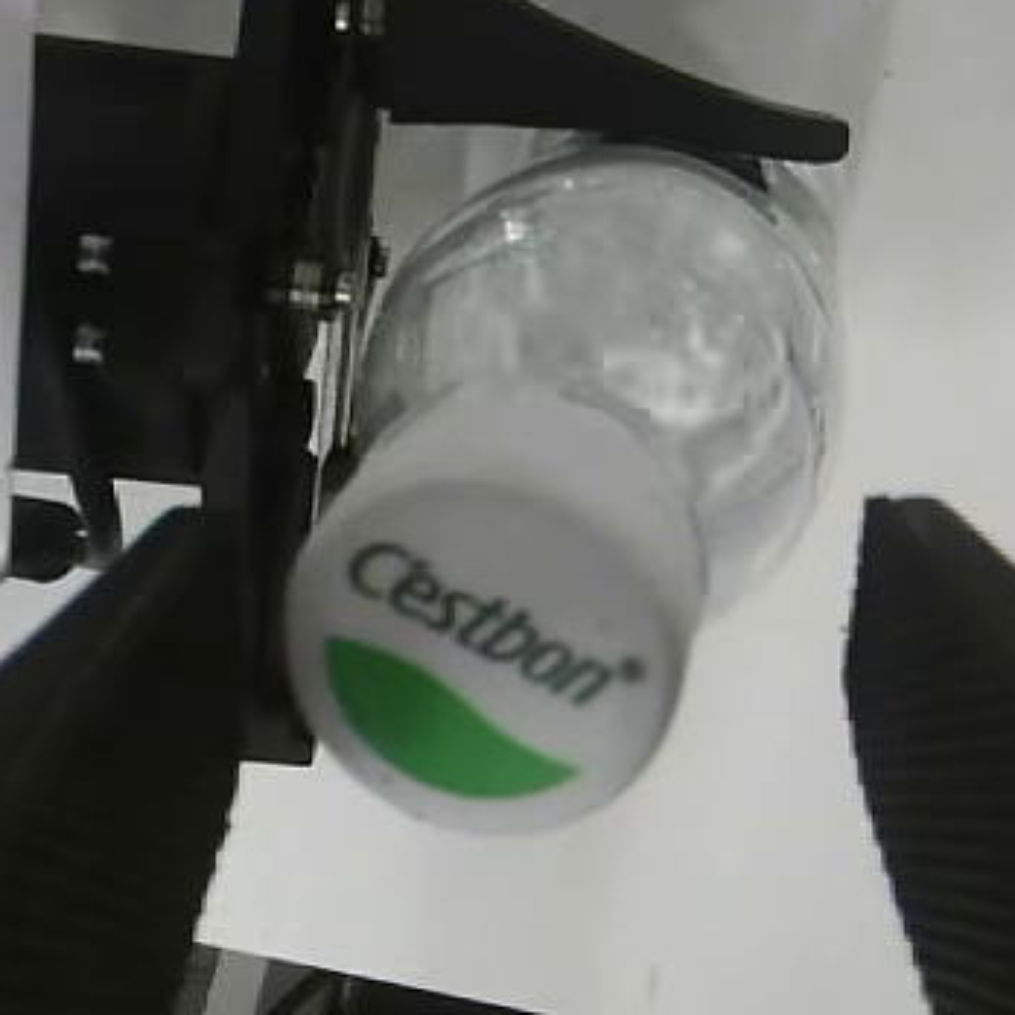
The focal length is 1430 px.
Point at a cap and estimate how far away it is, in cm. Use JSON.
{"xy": [494, 602], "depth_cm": 10.7}
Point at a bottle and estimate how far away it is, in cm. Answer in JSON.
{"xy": [529, 666], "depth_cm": 10.7}
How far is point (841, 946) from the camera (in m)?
0.324
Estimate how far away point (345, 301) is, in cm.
20.0
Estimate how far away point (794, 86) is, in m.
0.268
